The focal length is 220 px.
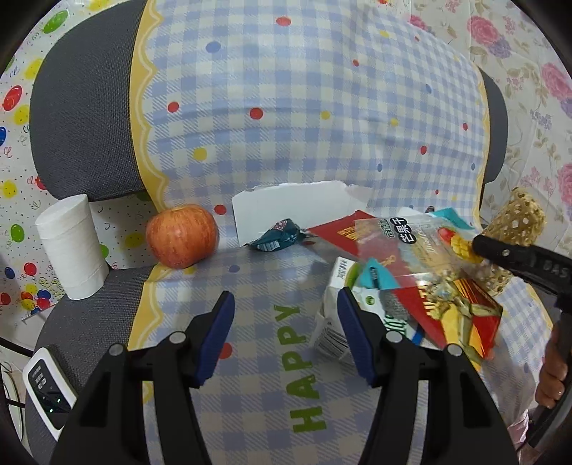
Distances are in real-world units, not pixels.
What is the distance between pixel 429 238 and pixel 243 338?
0.618 ft

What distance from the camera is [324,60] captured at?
6.69 inches

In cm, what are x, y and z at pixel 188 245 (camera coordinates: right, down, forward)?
(-9.6, 0.4, 20.5)

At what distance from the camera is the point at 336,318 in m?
0.127

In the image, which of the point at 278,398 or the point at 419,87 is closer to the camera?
the point at 278,398

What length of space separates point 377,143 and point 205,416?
332 millimetres

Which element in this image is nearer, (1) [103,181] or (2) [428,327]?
(2) [428,327]

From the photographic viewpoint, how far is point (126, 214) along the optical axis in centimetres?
34.9

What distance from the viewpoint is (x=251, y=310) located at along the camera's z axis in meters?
0.189

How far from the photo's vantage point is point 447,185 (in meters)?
0.304

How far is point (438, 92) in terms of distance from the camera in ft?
0.708

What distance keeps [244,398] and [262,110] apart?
0.247m

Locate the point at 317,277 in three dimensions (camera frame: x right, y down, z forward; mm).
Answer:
(32, 35, 215)

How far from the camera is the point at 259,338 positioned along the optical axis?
167mm

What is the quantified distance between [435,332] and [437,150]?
0.959 ft

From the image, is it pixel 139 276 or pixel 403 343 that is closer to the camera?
pixel 403 343

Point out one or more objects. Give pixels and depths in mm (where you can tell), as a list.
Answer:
- apple [182, 235]: 201 mm
- red packet [465, 314]: 116 mm
- clear dried-mango bag [411, 250]
- toilet roll [72, 246]
- milk carton [333, 322]: 126 mm
- blue checked cloth [271, 143]: 210 mm

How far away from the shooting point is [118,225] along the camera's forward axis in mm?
351
